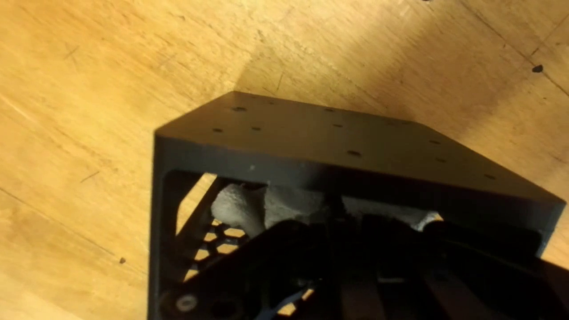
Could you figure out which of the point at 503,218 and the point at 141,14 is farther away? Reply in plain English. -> I think the point at 141,14.
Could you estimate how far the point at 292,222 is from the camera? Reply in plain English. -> Somewhere near 0.122m.
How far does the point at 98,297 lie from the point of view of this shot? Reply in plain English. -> Close to 0.286m.
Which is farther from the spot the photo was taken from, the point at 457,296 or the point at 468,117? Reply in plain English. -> That would be the point at 468,117.
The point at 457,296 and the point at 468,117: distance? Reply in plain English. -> Roughly 0.182m.
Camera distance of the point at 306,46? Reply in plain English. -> About 0.217m.
